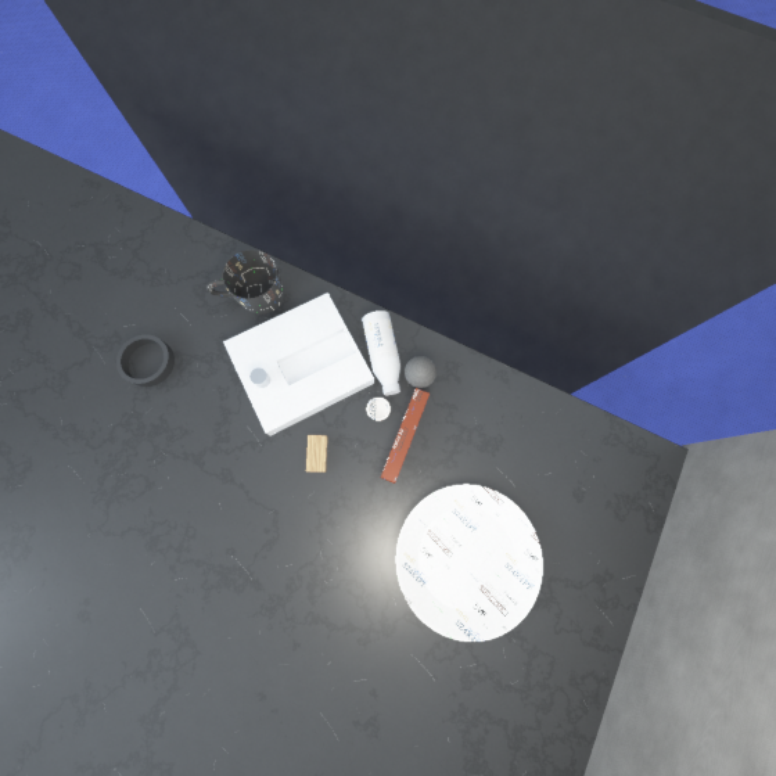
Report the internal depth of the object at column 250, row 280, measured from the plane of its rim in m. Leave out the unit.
0.074
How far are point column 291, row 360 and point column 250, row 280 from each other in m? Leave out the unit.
0.190
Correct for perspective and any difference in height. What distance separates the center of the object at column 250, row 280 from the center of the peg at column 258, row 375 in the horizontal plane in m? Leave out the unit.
0.181
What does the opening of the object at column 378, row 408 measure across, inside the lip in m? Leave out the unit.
0.035
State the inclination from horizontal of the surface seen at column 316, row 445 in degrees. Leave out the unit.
0
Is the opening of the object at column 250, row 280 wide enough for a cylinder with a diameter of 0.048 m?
Yes.
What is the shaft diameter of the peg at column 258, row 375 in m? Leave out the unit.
0.029
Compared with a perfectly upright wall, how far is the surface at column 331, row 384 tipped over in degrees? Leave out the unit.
90
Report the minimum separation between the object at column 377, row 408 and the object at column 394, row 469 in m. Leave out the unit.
0.028
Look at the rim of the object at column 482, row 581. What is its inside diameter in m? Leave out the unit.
0.232
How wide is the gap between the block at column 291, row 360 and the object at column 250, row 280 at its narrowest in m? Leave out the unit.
0.026
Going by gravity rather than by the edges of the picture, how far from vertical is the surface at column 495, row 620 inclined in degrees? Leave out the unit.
62
